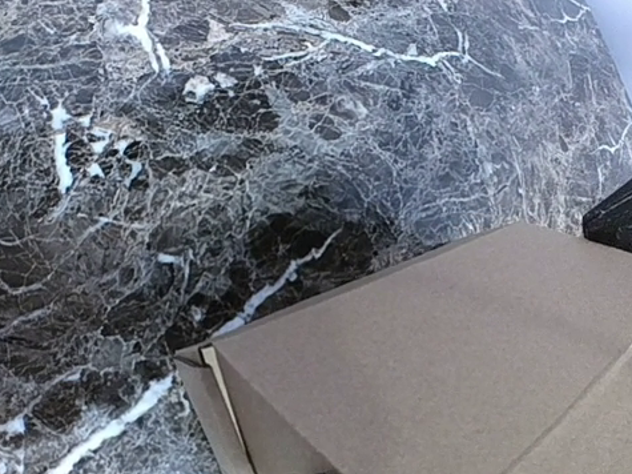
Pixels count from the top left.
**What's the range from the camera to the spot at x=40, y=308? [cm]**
roughly 15.4cm

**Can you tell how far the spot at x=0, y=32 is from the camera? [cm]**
roughly 15.9cm

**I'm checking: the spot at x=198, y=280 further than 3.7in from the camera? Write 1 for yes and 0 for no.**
1

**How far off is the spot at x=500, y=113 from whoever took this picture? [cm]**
roughly 32.6cm

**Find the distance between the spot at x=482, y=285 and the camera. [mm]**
roughly 161mm

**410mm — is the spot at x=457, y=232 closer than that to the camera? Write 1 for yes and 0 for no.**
1

